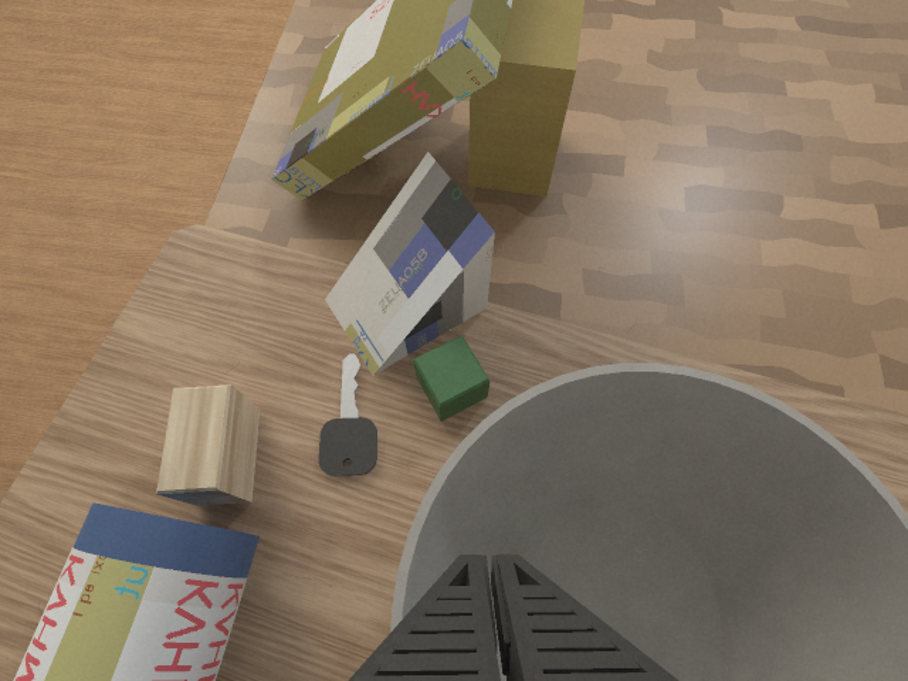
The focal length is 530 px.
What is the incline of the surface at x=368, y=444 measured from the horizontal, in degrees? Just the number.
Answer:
1
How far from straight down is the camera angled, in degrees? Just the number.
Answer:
24
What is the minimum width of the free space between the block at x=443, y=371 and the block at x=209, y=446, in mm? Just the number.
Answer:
75
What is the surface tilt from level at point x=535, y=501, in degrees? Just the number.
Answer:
49
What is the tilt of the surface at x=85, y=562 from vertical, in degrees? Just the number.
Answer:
67
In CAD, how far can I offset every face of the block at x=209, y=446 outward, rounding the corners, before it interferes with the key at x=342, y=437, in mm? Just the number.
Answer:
29
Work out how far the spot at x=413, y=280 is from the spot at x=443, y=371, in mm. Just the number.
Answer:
43
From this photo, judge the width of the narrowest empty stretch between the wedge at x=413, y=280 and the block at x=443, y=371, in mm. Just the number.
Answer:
13
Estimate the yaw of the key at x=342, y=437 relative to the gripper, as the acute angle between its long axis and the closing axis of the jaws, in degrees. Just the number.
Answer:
88
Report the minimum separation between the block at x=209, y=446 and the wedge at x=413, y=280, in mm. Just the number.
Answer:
53
